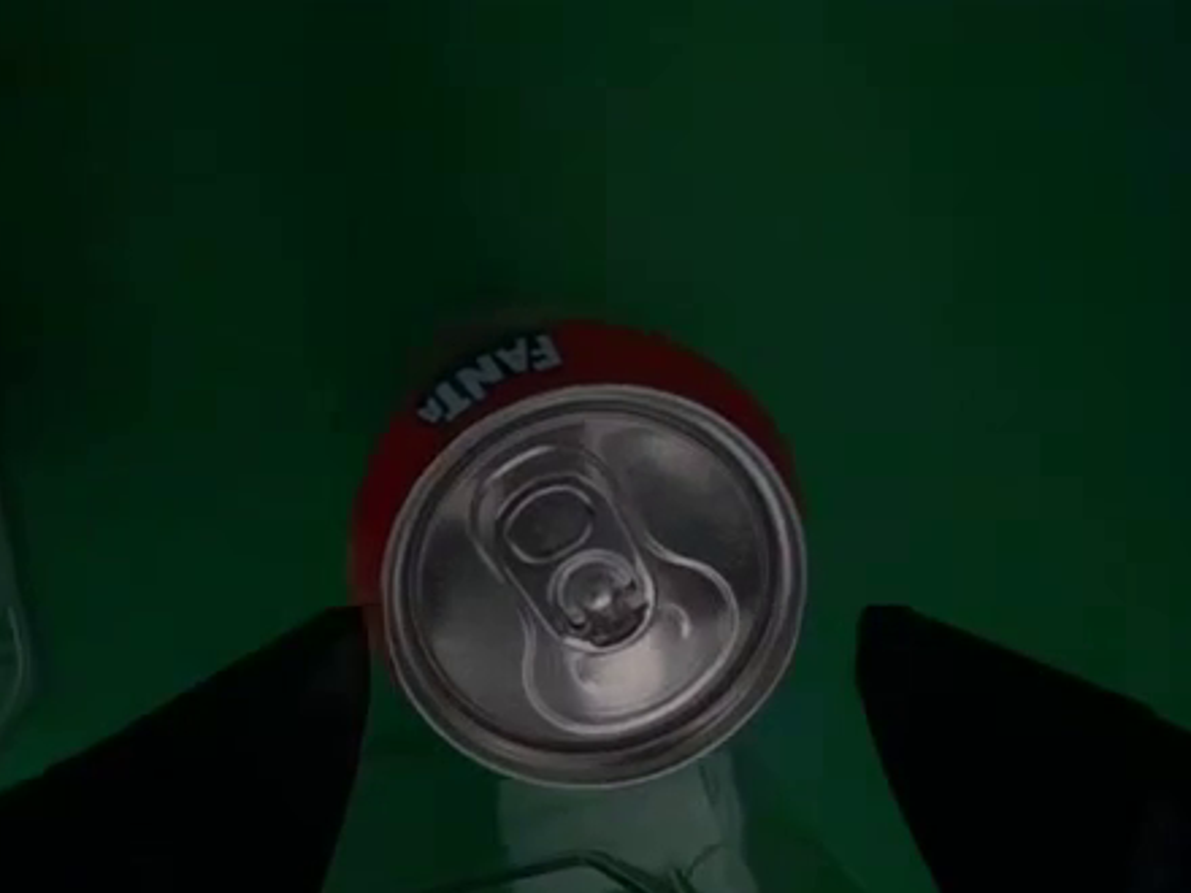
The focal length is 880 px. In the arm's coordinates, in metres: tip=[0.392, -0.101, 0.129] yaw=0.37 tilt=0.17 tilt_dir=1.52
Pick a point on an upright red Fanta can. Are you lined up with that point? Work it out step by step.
Upright red Fanta can: pixel (591, 585)
Going straight down, the gripper lands at: (600, 633)
Gap right in the image ≈ -0.001 m
Gap up in the image ≈ 0.006 m
Image right, in the arm's axes = (cos(yaw), sin(yaw)) = (cos(0.37), sin(0.37)) = (0.932, 0.362)
Image up, in the arm's axes = (-sin(yaw), cos(yaw)) = (-0.362, 0.932)
Move = gap right × image right + gap up × image up = -0.001 × (0.932, 0.362) + 0.006 × (-0.362, 0.932) = (-0.003, 0.005) m
New position = tip + move = (0.392, -0.101) + (-0.003, 0.005) = (0.389, -0.096) m
Length of the move = √((-0.003)² + 0.005²) = 0.006 m
Lined up (within 0.02 m)? 0.006 < 0.02, so yes
